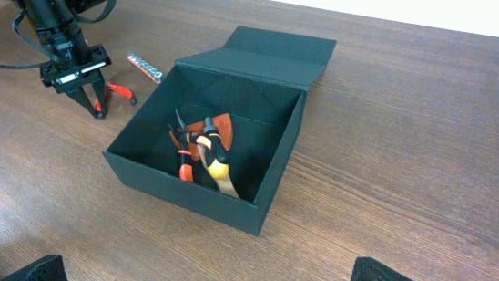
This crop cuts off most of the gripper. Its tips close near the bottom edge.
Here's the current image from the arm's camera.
the dark green container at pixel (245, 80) forward distance from tips along the gripper's pointing direction (m)	0.351
tool-frame planar gripper move to the dark green container (m)	0.050 to the right and 0.004 up
